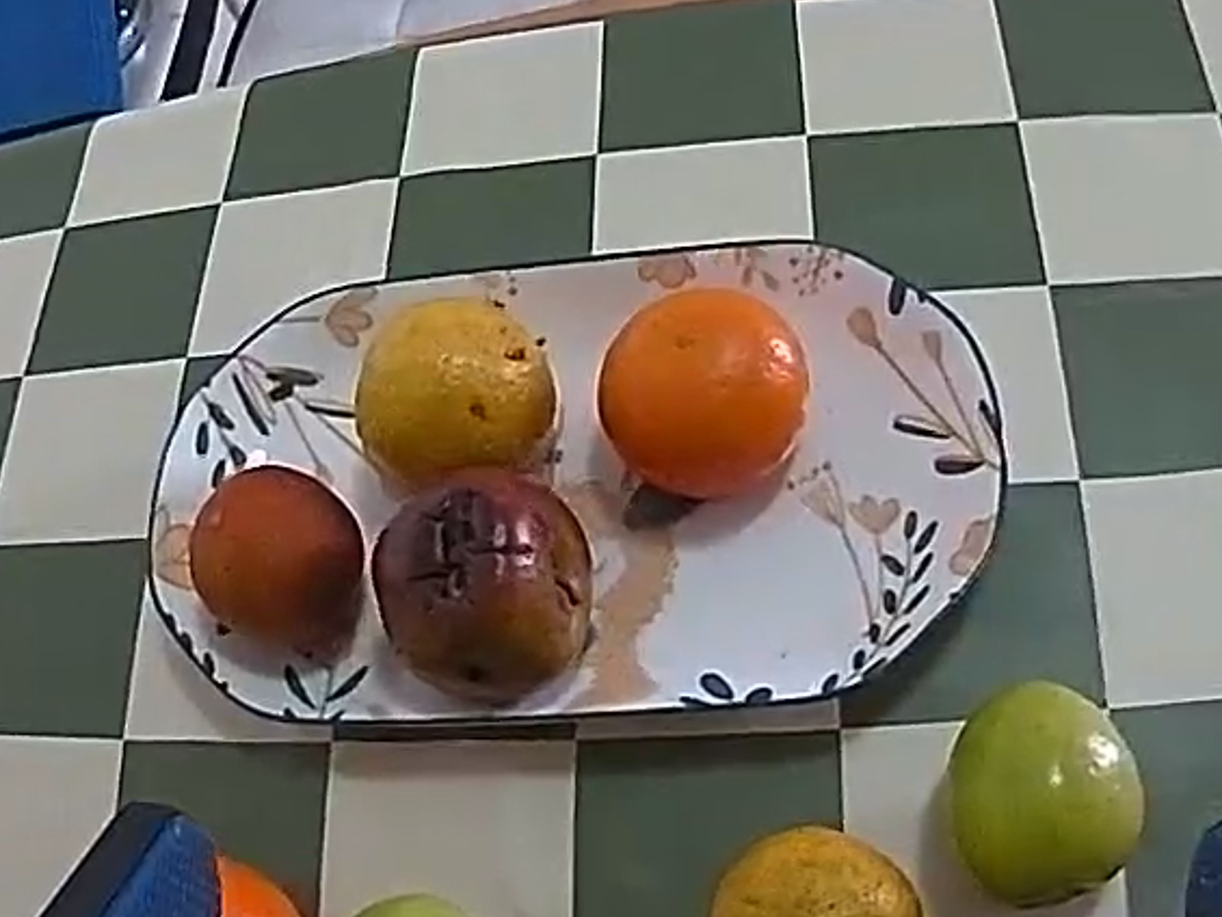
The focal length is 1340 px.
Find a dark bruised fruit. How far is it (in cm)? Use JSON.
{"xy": [487, 587], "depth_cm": 35.8}
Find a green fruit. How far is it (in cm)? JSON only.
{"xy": [1041, 790], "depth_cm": 33.1}
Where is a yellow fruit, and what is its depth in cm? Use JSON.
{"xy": [461, 386], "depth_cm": 39.1}
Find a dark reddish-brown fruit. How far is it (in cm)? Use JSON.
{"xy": [275, 561], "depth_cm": 37.7}
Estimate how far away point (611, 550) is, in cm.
42.1
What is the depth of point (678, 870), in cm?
37.8
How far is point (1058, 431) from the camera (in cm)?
42.5
